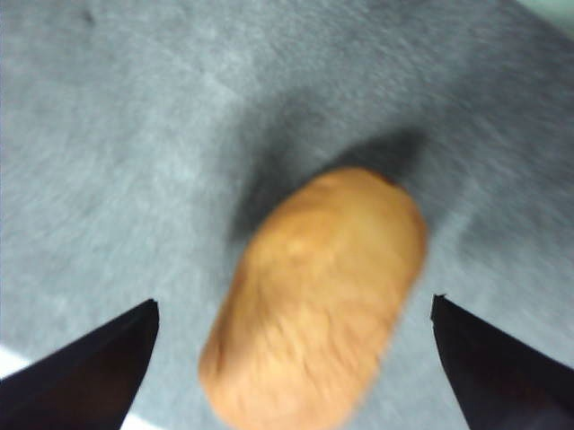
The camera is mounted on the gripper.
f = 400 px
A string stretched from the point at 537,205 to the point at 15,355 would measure twenty-two centimetres.
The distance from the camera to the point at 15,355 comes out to eighteen centimetres.
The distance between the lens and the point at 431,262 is fifteen centimetres.
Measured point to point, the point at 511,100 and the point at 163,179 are twelve centimetres apart.
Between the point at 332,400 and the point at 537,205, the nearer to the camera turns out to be the point at 332,400.
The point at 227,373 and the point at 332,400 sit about three centimetres from each other.
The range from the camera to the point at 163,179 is fifteen centimetres.
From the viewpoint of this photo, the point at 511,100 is thirteen centimetres away.
